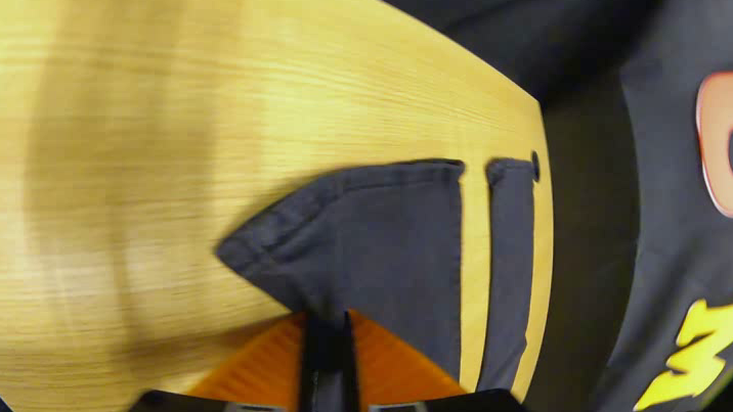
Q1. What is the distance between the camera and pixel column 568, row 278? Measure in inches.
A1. 21.5 inches

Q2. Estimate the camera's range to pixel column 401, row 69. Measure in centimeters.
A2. 20.9 centimeters

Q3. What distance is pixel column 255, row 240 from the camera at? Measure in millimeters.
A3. 126 millimeters

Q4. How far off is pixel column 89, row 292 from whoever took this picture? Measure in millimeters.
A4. 78 millimeters

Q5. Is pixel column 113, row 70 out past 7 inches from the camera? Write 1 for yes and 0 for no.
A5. 0

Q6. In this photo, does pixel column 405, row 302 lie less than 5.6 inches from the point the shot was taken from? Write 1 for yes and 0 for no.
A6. 0

